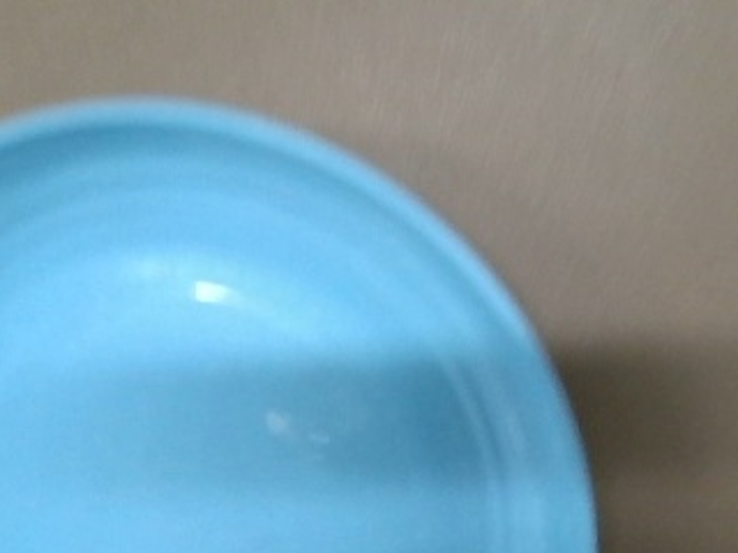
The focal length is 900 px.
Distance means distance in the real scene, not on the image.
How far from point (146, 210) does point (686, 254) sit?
0.122 meters

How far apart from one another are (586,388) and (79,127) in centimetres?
12.7

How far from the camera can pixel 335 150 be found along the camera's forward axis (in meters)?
0.209

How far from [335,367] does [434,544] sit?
0.046m

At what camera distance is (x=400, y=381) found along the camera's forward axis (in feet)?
0.657

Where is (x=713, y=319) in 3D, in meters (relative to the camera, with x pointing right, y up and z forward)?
(0.077, -0.010, 0.200)

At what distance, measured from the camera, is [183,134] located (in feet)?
0.642

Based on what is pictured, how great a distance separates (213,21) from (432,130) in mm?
57

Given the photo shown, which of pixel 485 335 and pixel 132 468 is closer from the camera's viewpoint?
pixel 485 335

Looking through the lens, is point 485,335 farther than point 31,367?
No

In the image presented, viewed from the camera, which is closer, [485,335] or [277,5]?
[485,335]

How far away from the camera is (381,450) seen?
0.661 ft

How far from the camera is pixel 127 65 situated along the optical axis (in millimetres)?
214

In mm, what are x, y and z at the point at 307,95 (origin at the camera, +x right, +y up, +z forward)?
(-14, 41, 209)

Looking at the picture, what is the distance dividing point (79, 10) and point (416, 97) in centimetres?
8.2

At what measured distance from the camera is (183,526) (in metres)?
0.209

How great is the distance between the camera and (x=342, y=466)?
0.203 metres

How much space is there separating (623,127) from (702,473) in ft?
0.262

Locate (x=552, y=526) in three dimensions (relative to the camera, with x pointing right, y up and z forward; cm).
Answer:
(3.9, -5.4, 18.8)

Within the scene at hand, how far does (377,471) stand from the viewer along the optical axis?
202 millimetres

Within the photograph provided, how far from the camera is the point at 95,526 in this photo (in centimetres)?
21.1
